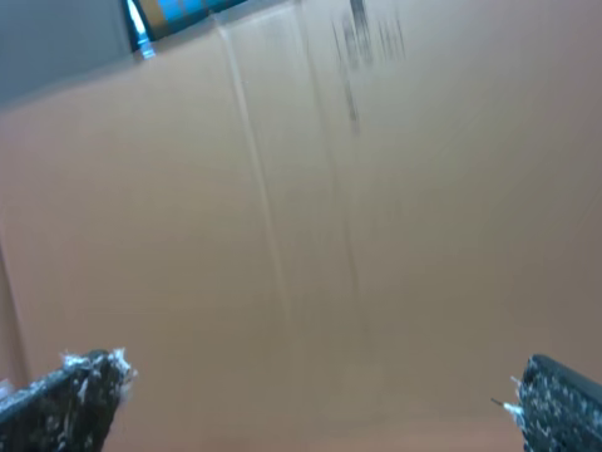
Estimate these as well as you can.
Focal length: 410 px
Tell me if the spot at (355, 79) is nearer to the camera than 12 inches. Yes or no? No
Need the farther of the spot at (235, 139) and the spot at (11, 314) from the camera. Measured from the camera, the farther of the spot at (235, 139) and the spot at (11, 314) is the spot at (11, 314).
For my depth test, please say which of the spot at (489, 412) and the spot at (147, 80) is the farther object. Measured from the camera, the farther of the spot at (489, 412) and the spot at (147, 80) is the spot at (147, 80).
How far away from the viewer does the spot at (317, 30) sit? From the viewpoint of this photo, the spot at (317, 30) is 26.7 inches away.
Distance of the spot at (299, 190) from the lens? The spot at (299, 190) sits 28.0 inches from the camera.
